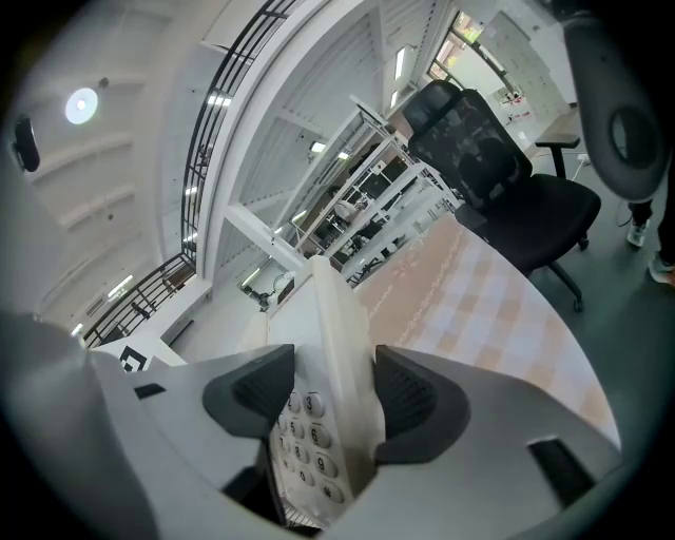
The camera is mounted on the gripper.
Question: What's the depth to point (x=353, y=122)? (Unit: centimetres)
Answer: Its depth is about 132.6 cm.

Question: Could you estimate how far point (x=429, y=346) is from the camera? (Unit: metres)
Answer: I'd estimate 0.226 m.

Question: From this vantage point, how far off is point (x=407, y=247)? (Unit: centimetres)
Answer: Roughly 51.6 cm from the viewpoint.

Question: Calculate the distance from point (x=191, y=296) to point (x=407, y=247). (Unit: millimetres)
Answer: About 4406 mm, straight-line.

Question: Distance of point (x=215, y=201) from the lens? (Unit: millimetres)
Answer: Estimated at 1973 mm.

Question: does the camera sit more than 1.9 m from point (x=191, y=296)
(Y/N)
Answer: Y

